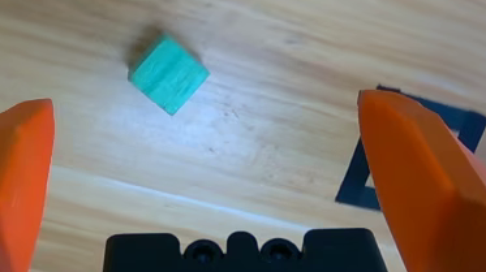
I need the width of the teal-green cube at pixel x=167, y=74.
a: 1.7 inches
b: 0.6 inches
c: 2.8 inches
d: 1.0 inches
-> a: 1.7 inches
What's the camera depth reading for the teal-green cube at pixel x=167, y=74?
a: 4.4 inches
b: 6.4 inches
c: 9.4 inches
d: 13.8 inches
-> d: 13.8 inches
